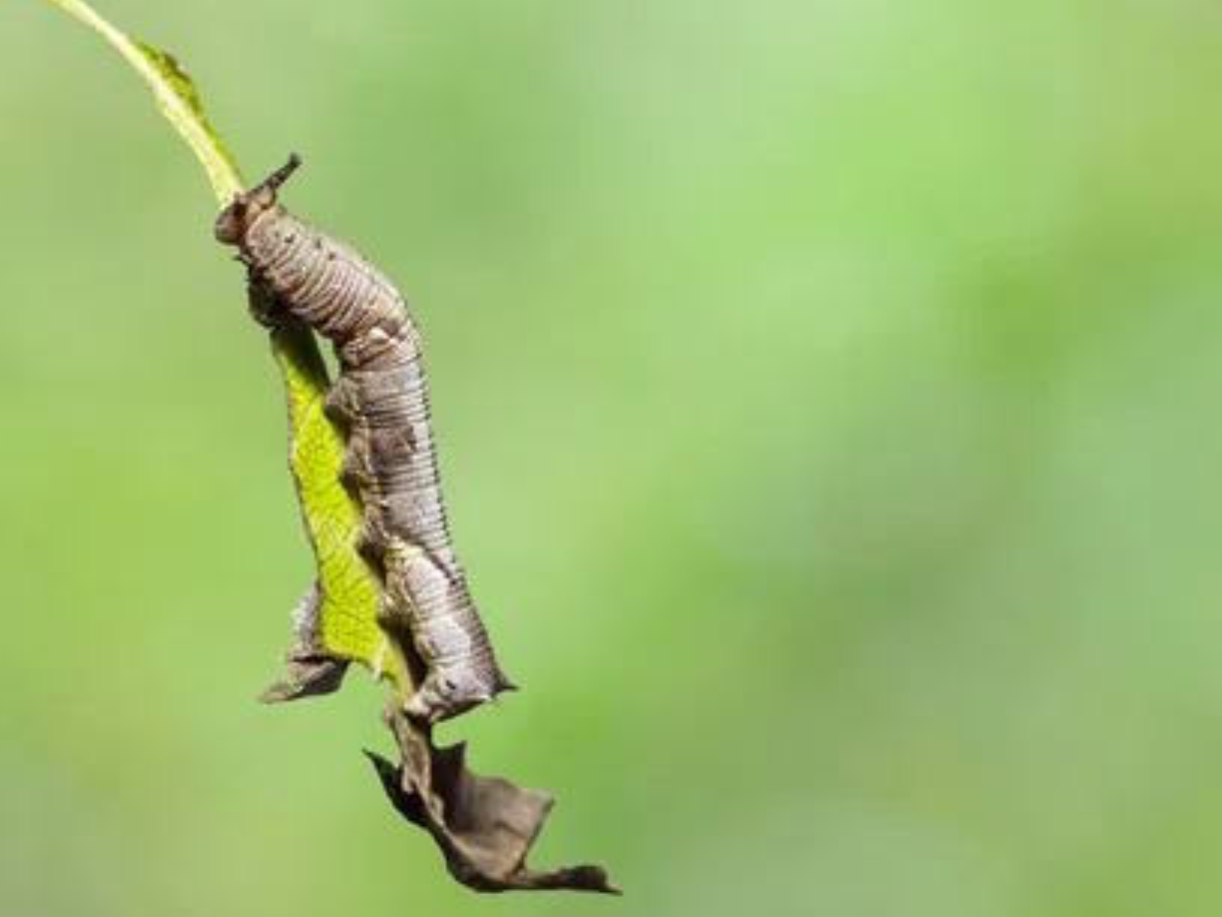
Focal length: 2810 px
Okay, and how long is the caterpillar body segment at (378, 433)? 1.7 in
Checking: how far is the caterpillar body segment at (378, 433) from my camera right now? 8.2 in
